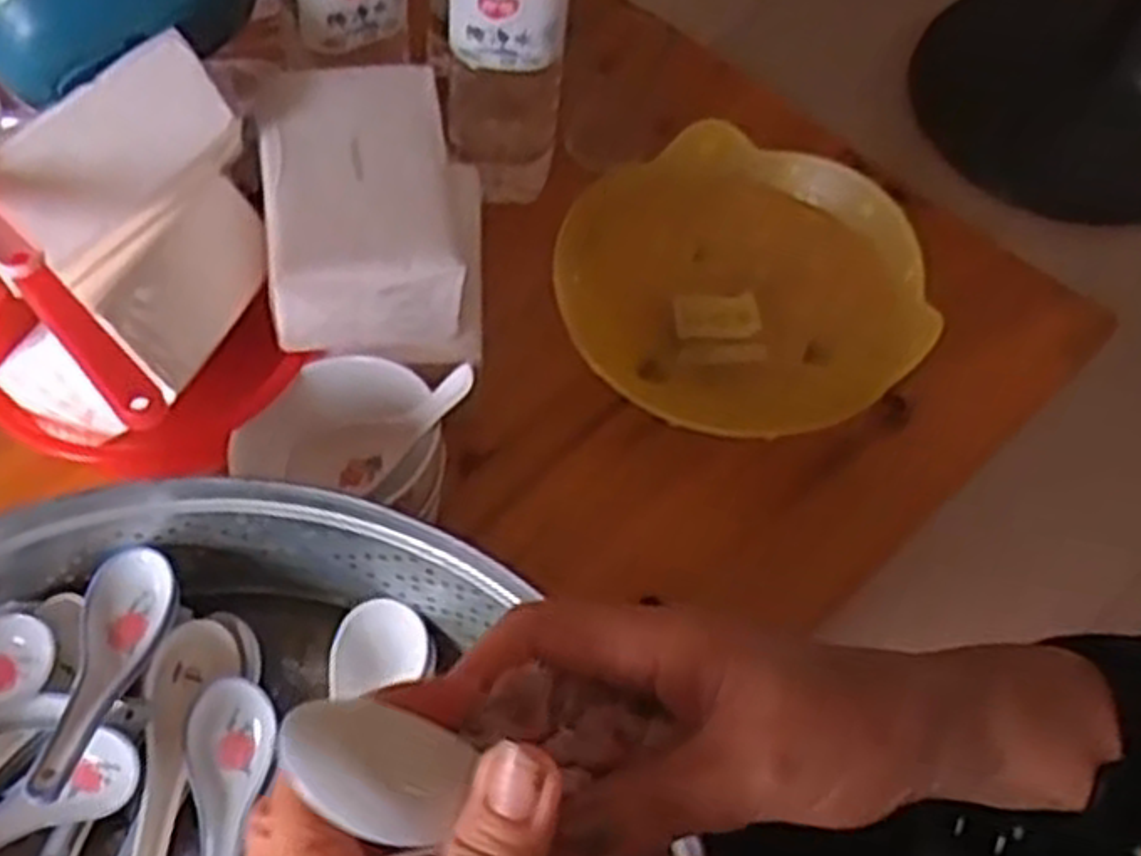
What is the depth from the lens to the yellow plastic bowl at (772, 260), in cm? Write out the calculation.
Opposite edges: (552, 280), (928, 280)
Real size across the line of sight ≈ 19.2 cm
Size in the image = 928 - 552 = 376 px
Focal length ≈ 1170 px
Depth = focal length · real size / size in the image = 1170 · 19.2 / 376 = 59.7 cm
